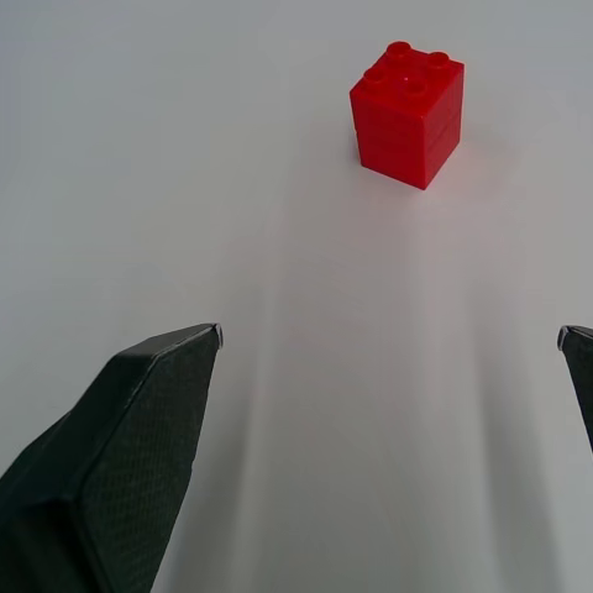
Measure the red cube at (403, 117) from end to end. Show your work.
Real size ≈ 4.8 cm
Edge pixels: (381, 174), (430, 53)
Apparent size = √((430 − 381)² + (174 − 53)²) = 131 px
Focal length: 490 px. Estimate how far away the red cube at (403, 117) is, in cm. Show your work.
Distance = focal length × real size / apparent size = 490 × 4.8 / 131 = 18.0 cm
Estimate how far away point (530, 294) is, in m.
0.170
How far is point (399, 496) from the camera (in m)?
0.142
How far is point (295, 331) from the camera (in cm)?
17.4
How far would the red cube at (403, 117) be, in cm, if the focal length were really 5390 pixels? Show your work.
Distance = focal length × real size / apparent size = 5390 × 4.8 / 131 = 197.5 cm
